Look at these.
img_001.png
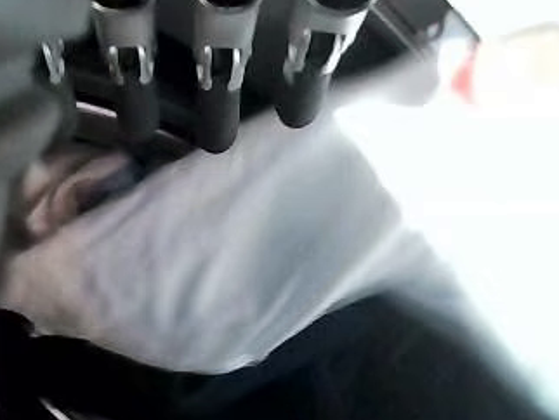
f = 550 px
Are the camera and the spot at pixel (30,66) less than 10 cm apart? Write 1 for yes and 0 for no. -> 1
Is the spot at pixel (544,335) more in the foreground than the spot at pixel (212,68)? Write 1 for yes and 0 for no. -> 0
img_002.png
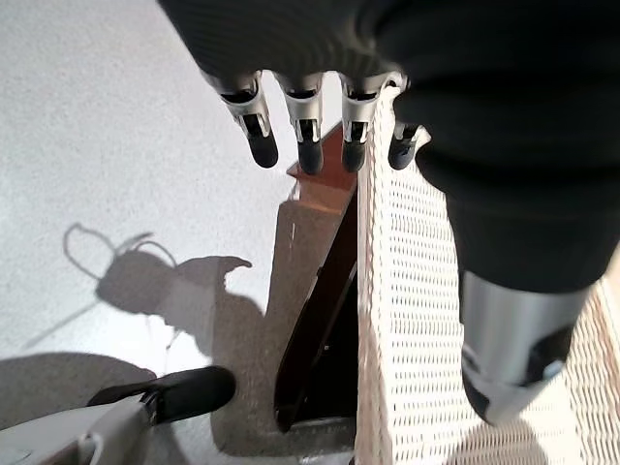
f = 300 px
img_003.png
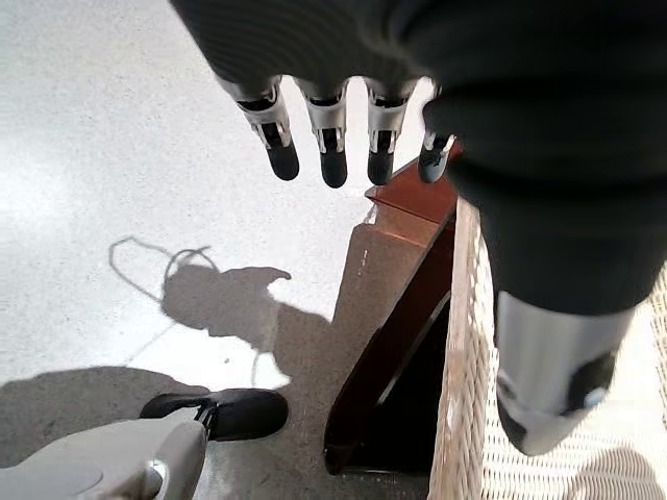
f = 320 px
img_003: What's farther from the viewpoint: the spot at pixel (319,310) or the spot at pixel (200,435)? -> The spot at pixel (319,310).
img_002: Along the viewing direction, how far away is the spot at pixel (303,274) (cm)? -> 65.7 cm.
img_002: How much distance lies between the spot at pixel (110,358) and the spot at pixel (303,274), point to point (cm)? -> 36.6 cm.
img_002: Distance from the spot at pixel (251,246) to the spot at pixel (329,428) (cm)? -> 39.4 cm.
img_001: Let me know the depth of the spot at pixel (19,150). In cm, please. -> 5.8 cm.
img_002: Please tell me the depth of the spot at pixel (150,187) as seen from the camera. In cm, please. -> 57.6 cm.
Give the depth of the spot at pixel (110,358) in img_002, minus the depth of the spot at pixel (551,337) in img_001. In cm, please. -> 28.7 cm.
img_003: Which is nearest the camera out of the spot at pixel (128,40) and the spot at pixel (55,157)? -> The spot at pixel (55,157).
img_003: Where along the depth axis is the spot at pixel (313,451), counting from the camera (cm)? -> 55.6 cm.
